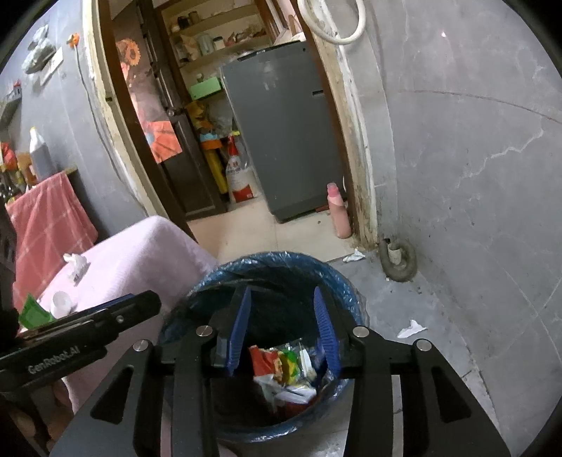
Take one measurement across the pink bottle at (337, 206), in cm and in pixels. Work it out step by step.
True span ≈ 24.2 cm
Edges: (331, 182), (345, 239)
Span in the image = sqrt((345 - 331)^2 + (239 - 182)^2) = 59 px
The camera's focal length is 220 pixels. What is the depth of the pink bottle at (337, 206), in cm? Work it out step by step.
Distance from the camera = focal length * true span / span in the image = 220 * 24.2 / 59 = 90.2 cm
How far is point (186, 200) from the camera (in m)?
1.471
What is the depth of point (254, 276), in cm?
33.7
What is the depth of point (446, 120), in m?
0.295
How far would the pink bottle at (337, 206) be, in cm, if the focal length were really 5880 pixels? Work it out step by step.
Distance from the camera = focal length * true span / span in the image = 5880 * 24.2 / 59 = 2411.8 cm
